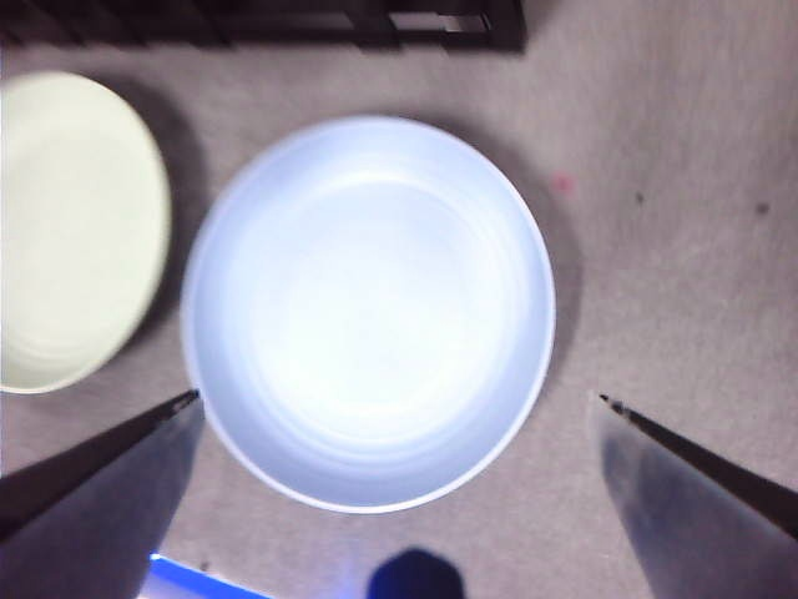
The separation between the fingertips and the rack at (311,24) measures 25.6 cm.
The green plate at (67,231) is located 33.2 cm from the end effector's fingertips.
The camera sees the blue plate at (368,313) at a depth of 30.9 cm.
